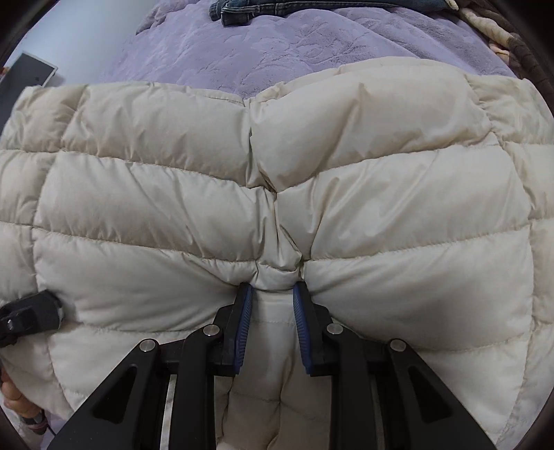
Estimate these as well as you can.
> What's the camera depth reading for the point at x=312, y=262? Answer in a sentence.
The point at x=312, y=262 sits 9.9 centimeters from the camera.
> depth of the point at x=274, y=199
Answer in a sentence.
The estimated depth of the point at x=274, y=199 from the camera is 11.1 centimeters.
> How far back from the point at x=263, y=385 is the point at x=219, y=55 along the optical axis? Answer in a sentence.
Along the optical axis, the point at x=219, y=55 is offset behind the point at x=263, y=385 by 7.3 centimeters.
